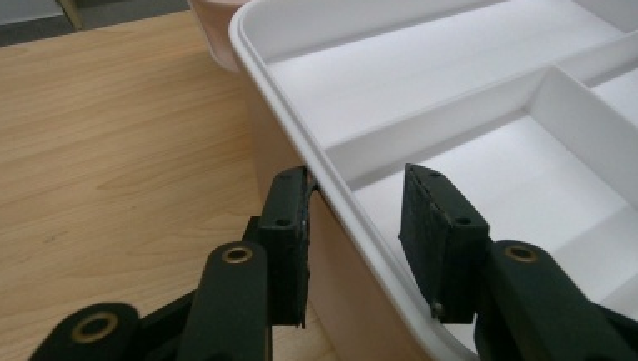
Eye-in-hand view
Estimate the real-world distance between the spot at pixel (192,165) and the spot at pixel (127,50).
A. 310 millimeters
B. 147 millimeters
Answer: B.
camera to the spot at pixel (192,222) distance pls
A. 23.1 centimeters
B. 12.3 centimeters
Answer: A.
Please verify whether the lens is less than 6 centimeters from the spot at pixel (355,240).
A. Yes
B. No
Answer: B.
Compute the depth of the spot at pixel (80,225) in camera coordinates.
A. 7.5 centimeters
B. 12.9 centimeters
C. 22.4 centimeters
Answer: C.
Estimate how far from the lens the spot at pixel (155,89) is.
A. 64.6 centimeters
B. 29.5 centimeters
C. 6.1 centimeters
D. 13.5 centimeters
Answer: B.
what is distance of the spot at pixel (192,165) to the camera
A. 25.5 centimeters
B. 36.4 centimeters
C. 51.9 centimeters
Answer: A.
